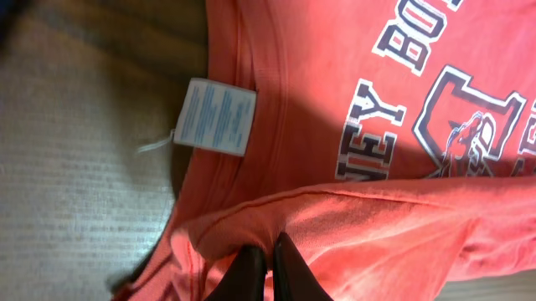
Q1. Determine whether the small white label is wider than 0.9 inches.
A1. Yes

Q2. How far are the small white label @ column 214, row 121 and the fabric @ column 391, row 80 from each other (inches)? Roughly is fine.
A2. 4 inches

Q3. checking depth order, the small white label or the fabric @ column 391, row 80 nearer the camera?
A3. The small white label

